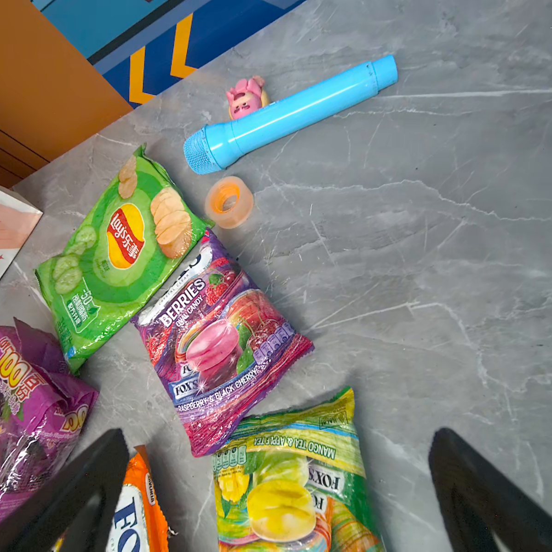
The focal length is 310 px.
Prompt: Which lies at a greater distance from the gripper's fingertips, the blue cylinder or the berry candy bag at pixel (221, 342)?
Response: The blue cylinder

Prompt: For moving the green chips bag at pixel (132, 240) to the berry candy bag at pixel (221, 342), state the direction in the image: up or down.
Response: Down

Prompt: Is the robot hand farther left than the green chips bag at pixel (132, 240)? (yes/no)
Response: No

